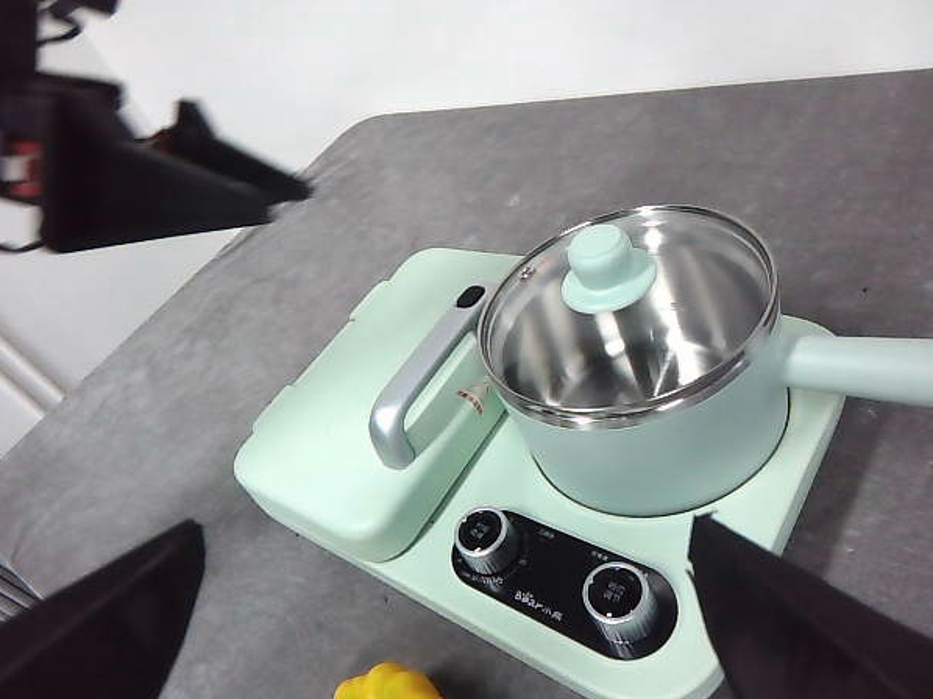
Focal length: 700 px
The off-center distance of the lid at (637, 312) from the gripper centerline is 3.8 inches right.
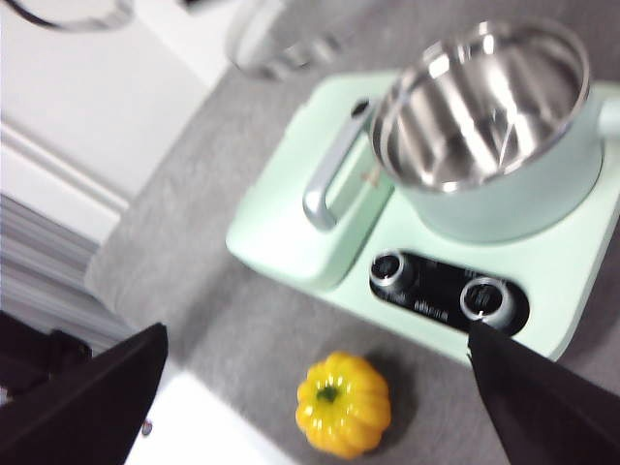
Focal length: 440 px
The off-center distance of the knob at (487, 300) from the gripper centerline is 4.7 inches right.
